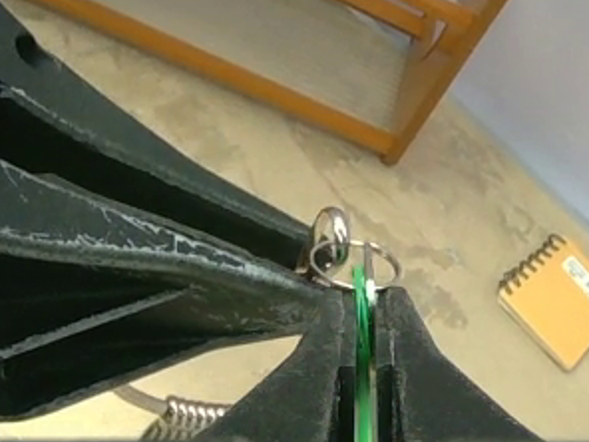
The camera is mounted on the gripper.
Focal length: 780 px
1. How far would I have to move to get from the point at (162,132) to the point at (18,42) in a straight line? Use cm. Roughly is fine.
Taking depth into account, the point at (162,132) and the point at (18,42) are 44 centimeters apart.
2. How far would I have to move to get from the point at (588,94) to the point at (303,371) in a straight line? Use cm. Roughly is fine.
Taking depth into account, the point at (588,94) and the point at (303,371) are 64 centimeters apart.
3. How far would I have to move to get from the point at (48,114) to the point at (512,387) in a straight line? Use cm. Roughly is fine.
Taking depth into account, the point at (48,114) and the point at (512,387) are 48 centimeters apart.
4. How much farther away does the point at (588,94) sit than the point at (152,369)? Use cm. Roughly is fine.
The distance from the camera to the point at (588,94) exceeds that to the point at (152,369) by 49 centimeters.
5. Checking: how far is the point at (162,132) from my camera right now? Use cm. Roughly is fine.
The depth of the point at (162,132) is 60 centimeters.
